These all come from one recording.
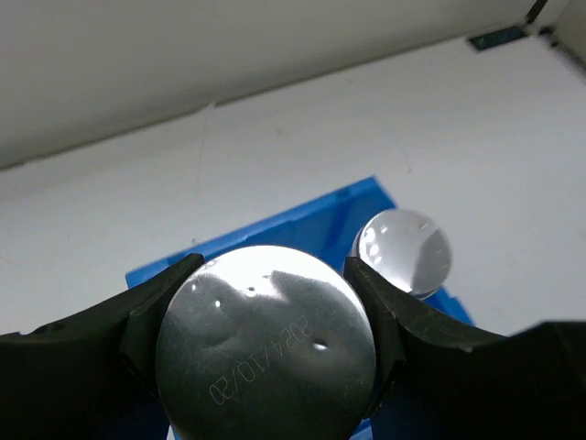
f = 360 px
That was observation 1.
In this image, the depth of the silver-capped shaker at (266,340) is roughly 8.6 cm.
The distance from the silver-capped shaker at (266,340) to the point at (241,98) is 43.9 cm.
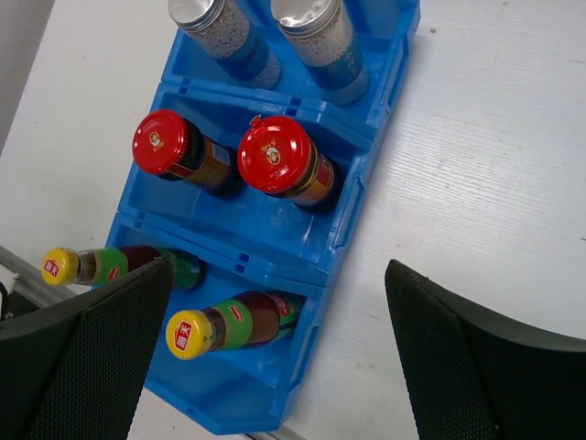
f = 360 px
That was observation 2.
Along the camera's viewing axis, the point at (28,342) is 7.0 cm out.
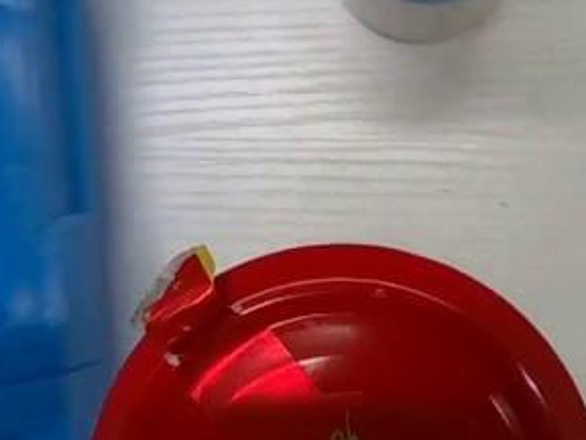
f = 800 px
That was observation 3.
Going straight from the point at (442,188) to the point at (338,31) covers 6.2 cm.
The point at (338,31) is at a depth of 27.4 cm.
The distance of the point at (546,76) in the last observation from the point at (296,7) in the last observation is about 8.6 cm.
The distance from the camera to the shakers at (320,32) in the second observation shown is 30.1 cm.
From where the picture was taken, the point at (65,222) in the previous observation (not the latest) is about 59.1 cm away.
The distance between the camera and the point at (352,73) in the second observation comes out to 37.4 cm.
